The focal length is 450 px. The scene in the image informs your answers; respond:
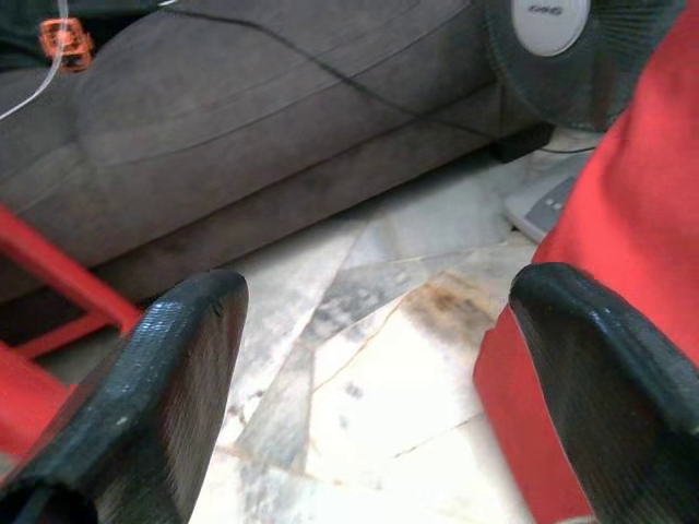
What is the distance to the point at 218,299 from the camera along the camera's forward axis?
0.082 m

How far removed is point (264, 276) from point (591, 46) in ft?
2.085

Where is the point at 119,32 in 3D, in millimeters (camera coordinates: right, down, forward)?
(-430, -418, 806)

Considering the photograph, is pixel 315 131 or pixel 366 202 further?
pixel 366 202

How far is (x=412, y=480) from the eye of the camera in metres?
0.557

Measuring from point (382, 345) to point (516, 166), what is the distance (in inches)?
18.95

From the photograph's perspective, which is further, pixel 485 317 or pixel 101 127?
pixel 485 317

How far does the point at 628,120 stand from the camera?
0.378 meters

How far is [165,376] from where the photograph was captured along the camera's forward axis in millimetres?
60

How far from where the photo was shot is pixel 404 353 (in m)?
0.682

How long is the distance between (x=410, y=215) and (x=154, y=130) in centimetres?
48.2

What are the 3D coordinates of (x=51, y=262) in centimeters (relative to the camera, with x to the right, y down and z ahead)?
(-41.4, 0.3, 60.2)

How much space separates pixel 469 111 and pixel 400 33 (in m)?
0.214

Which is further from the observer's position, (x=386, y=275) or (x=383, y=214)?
(x=383, y=214)

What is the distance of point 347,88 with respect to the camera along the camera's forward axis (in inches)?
25.32

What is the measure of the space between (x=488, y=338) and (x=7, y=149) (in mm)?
680

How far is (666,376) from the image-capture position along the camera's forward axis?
59 mm

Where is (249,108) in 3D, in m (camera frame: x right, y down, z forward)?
(-0.147, -0.212, 0.619)

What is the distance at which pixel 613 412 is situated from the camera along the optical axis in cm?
6.7

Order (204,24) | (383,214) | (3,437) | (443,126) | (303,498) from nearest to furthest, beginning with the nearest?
(3,437) < (303,498) < (204,24) < (443,126) < (383,214)

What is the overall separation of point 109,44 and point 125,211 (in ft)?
0.964

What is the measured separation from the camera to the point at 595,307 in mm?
73

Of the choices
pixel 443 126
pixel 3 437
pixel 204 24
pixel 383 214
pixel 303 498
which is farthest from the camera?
pixel 383 214
